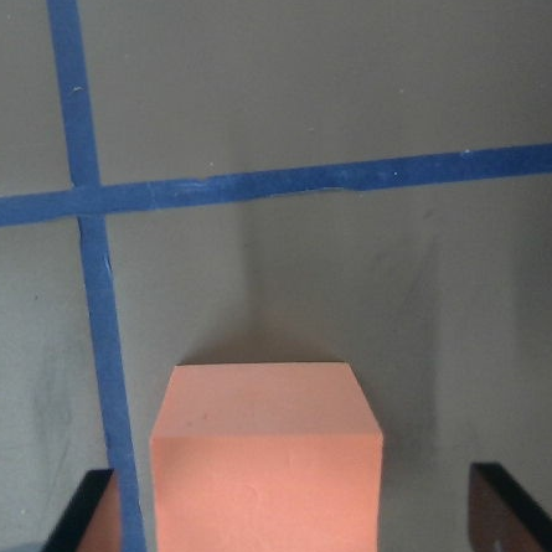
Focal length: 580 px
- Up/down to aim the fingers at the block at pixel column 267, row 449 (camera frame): Up.
